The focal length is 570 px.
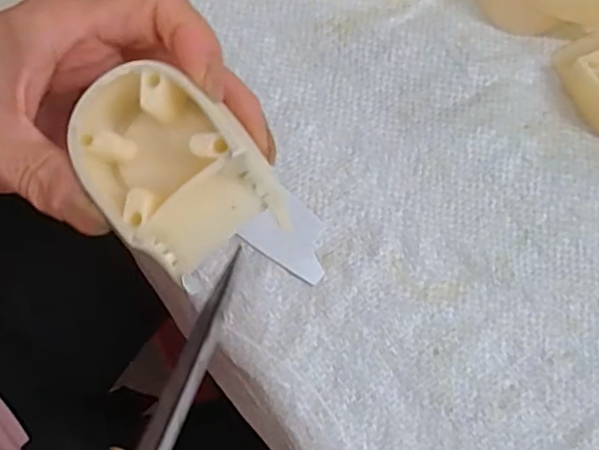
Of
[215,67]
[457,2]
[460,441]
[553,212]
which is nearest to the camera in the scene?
[215,67]

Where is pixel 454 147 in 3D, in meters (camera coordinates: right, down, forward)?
(0.077, -0.038, 0.280)

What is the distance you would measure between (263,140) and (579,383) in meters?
0.18

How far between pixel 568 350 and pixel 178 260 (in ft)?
0.60

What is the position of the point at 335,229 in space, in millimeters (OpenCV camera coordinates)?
(17, 2, 270)

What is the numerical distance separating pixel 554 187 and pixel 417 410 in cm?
12.6

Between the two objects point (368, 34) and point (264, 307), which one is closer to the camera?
point (264, 307)

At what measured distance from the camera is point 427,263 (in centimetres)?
26.6

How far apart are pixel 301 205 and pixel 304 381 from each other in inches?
3.22

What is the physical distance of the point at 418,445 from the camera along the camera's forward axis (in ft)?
0.81

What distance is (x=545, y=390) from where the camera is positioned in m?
0.25

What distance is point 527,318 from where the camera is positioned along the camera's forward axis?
0.26 metres

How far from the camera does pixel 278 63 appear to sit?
292 millimetres

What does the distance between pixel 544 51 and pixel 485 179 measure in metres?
0.08

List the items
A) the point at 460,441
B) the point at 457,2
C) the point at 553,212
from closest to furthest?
the point at 460,441 → the point at 553,212 → the point at 457,2

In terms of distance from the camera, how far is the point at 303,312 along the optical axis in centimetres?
26.1

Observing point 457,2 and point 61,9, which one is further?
point 457,2

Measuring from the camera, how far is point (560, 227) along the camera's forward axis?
10.61 inches

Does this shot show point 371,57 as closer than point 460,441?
No

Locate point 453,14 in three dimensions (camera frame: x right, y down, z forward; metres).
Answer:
(0.081, -0.110, 0.298)

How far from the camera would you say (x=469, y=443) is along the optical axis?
246 mm

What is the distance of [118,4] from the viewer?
0.602ft

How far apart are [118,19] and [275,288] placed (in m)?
0.13
